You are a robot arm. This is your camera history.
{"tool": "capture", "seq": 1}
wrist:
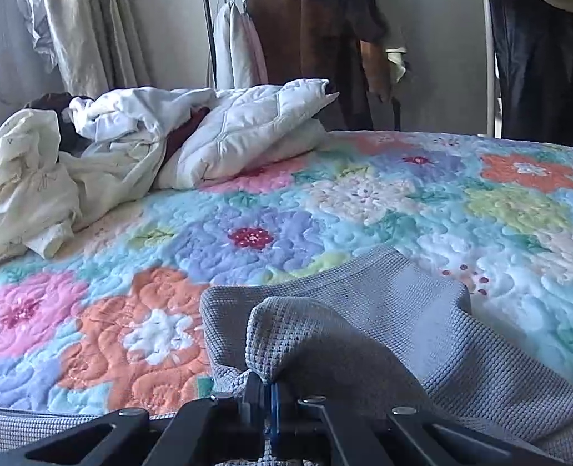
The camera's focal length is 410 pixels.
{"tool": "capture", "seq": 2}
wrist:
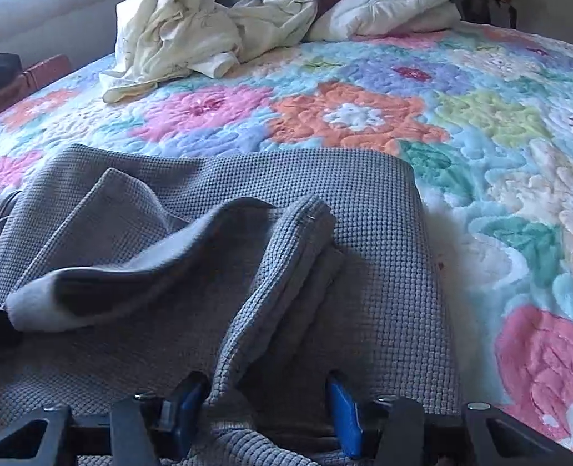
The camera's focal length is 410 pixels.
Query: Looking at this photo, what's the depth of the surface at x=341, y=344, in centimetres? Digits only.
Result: 14.6
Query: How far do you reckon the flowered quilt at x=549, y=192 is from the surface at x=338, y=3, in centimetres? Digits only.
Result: 54.7
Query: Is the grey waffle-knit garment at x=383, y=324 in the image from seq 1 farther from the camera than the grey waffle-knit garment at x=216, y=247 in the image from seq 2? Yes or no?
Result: yes
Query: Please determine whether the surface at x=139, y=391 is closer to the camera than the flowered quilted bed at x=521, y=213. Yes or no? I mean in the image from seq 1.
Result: yes
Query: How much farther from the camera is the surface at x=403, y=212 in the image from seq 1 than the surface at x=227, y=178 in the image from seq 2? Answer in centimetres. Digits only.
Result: 19.6
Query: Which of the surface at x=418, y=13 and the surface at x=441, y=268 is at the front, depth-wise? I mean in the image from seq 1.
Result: surface at x=441, y=268
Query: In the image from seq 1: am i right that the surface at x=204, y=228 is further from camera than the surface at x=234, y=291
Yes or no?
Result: yes
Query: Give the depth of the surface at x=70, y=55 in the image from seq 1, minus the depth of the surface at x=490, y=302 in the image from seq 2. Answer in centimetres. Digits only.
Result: 95.4
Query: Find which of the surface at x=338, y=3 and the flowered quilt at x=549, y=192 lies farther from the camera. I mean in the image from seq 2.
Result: surface at x=338, y=3
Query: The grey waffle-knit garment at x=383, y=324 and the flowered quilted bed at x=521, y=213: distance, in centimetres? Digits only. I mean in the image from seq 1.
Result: 27.6
